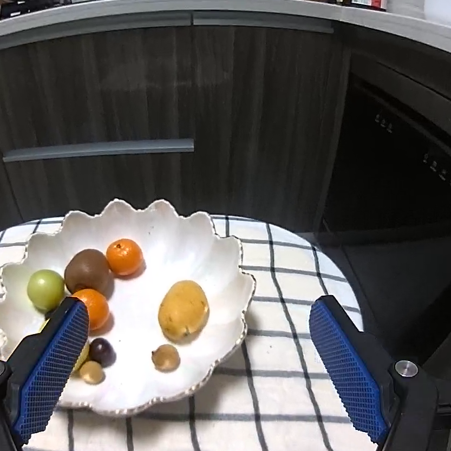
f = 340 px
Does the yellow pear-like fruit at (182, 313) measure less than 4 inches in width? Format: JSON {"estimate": true}
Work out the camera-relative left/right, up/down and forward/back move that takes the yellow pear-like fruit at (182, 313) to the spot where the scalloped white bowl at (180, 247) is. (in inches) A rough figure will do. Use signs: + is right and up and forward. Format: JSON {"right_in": 0, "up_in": 2, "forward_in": 4}
